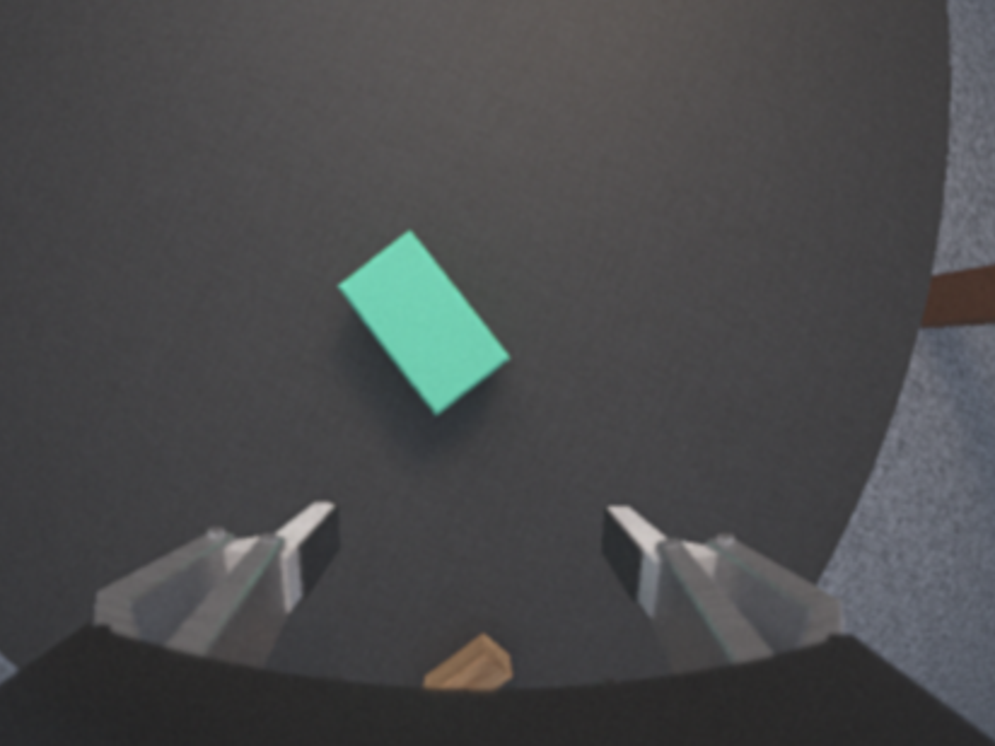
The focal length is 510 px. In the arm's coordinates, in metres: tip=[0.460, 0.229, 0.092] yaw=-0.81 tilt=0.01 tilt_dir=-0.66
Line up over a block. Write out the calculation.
Block: pixel (423, 322)
Going straight down, the gripper lands at: (469, 472)
Error right in the image ≈ -0.019 m
Error up in the image ≈ 0.068 m
Image right, in the arm's axes = (cos(yaw), sin(yaw)) = (cos(-0.81), sin(-0.81)) = (0.689, -0.724)
Image up, in the arm's axes = (-sin(yaw), cos(yaw)) = (0.724, 0.689)
Move = error right × image right + error up × image up = -0.019 × (0.689, -0.724) + 0.068 × (0.724, 0.689) = (0.036, 0.061) m
Goal = tip + move = (0.460, 0.229) + (0.036, 0.061) = (0.496, 0.290) m
Length of the move = √(0.036² + 0.061²) = 0.071 m
Lined up before moving (within 0.02 m)? 0.071 ≥ 0.02, so no
